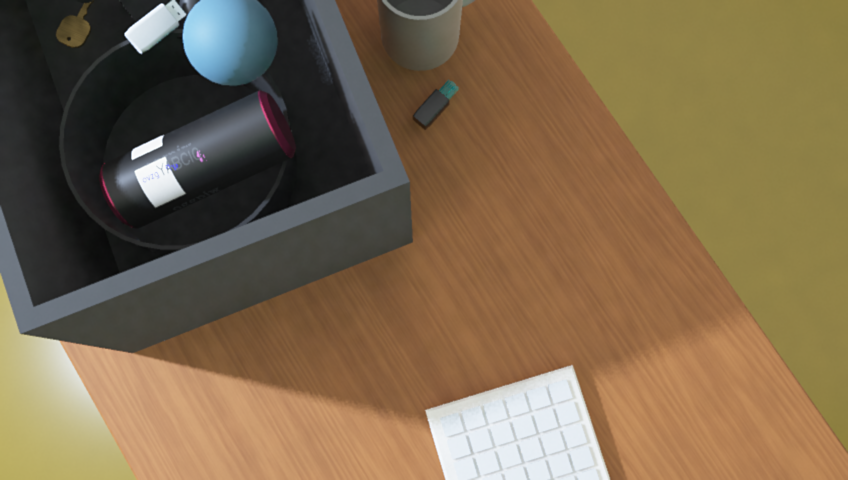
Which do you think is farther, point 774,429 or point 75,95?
point 774,429

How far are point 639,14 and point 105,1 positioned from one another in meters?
1.12

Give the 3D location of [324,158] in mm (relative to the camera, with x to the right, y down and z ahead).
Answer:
(-89, -73, 800)

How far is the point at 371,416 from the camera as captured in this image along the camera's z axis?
0.76 m

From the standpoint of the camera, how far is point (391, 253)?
2.585 feet

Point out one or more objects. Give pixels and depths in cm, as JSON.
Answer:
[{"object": "ball", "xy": [230, 40], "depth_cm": 61.8}, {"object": "can", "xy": [197, 160], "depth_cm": 62.7}]

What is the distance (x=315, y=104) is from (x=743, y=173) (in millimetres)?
1060

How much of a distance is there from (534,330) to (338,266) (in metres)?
0.18

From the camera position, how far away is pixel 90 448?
5.035 ft

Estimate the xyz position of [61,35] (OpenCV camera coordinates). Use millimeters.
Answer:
(-330, -186, 817)

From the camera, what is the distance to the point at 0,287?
5.196 ft

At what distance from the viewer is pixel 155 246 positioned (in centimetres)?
65.7

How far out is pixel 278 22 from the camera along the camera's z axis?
823 millimetres

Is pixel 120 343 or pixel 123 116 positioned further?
pixel 123 116

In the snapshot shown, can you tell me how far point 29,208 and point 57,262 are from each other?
0.139ft

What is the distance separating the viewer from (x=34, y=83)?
2.463 feet

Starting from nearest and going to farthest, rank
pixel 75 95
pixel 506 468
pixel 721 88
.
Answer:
pixel 75 95
pixel 506 468
pixel 721 88

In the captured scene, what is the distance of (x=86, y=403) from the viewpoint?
1.55 m
